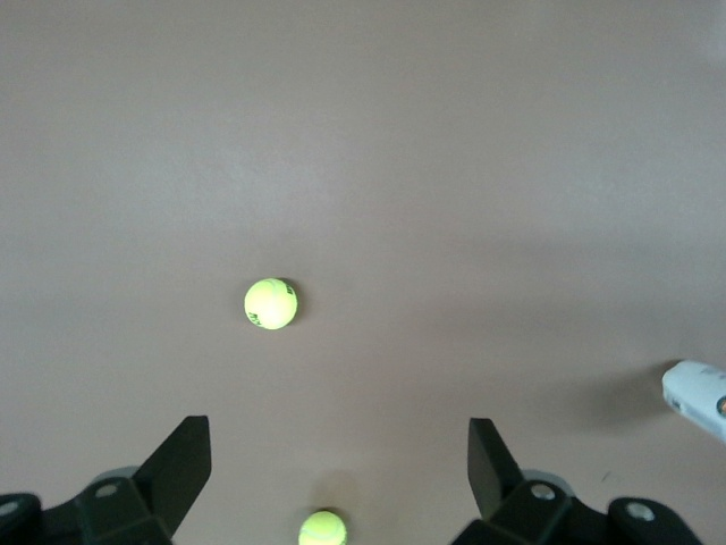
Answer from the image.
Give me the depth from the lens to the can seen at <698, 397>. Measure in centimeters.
52.9 cm.

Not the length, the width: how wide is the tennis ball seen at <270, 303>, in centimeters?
7.1 cm.

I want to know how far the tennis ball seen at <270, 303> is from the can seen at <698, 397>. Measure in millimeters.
540 mm.

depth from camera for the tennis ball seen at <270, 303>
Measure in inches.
22.4 in.

